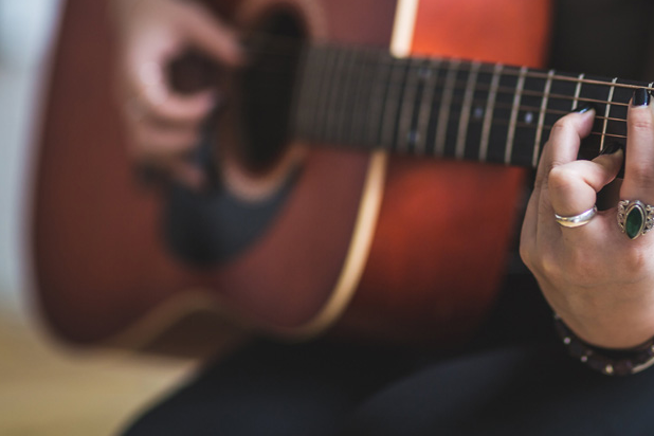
> Guess how far the studded leather bracelet is from the lens. Give it in m. Leave out the unit.
0.414
> Guess how far the guitar neck is from the lens. Give it in m. Leave out the unit.
0.402
> Guess how far the guitar sound hole is from the lens. Give it in m. Leave out the unit.
0.644
> Guess how far the spot at pixel 264,55 is from the lens. Give it in m. Leave out the unit.
0.650
> Guess how far the spot at pixel 516,124 is from the lens. Give it in m. Leave out the unit.
0.407
